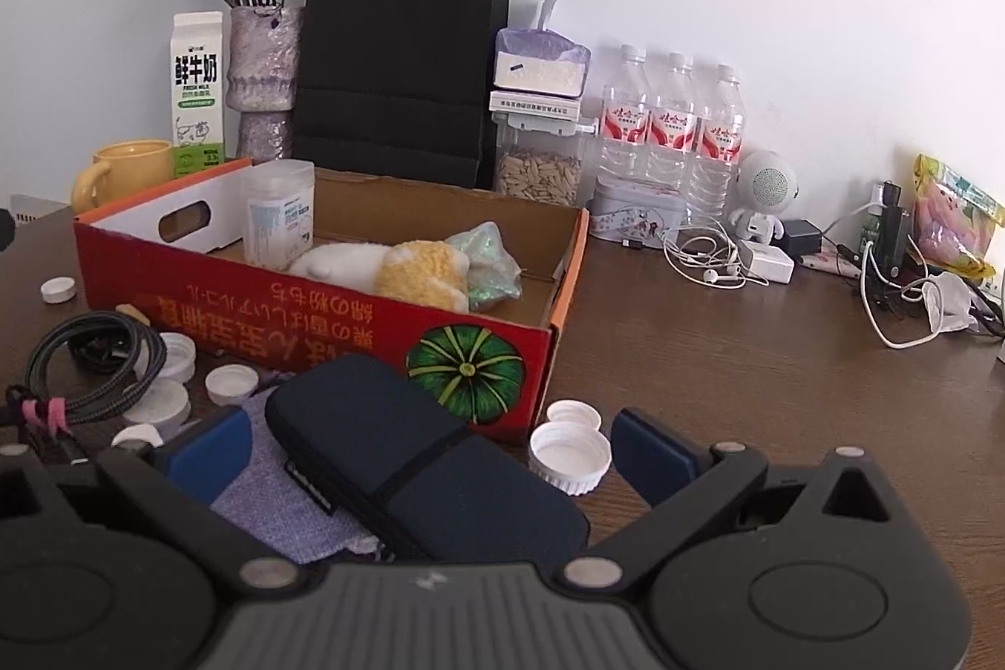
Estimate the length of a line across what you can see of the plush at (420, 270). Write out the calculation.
Real size ≈ 5.5 cm
Endpoints: (381, 263), (465, 279)
Apparent size = √((465 - 381)² + (279 - 263)²) = 86 px
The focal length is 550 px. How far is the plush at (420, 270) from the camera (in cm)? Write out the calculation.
Depth = focal length · real size / apparent size = 550 · 5.5 / 86 = 35.2 cm
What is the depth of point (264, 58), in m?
0.673
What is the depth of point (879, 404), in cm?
32.0
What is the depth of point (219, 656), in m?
0.041
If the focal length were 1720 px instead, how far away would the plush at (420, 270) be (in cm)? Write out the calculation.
Depth = focal length · real size / apparent size = 1720 · 5.5 / 86 = 110.0 cm
